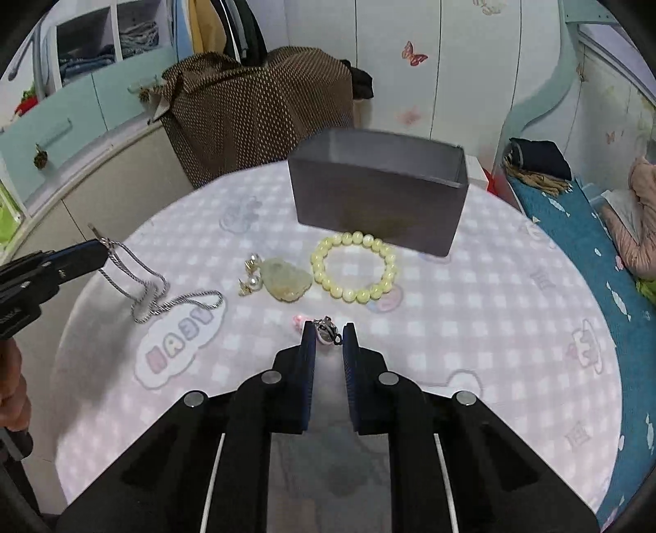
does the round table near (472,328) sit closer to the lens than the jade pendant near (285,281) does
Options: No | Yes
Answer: Yes
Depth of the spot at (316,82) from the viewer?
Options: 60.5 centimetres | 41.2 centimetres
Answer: 60.5 centimetres
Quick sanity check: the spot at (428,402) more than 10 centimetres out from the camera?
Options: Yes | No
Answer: No
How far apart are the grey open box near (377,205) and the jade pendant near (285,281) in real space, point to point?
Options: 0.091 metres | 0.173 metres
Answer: 0.091 metres
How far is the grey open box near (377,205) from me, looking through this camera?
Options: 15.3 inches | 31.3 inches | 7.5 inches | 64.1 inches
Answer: 7.5 inches
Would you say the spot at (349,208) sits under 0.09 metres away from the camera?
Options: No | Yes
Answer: No
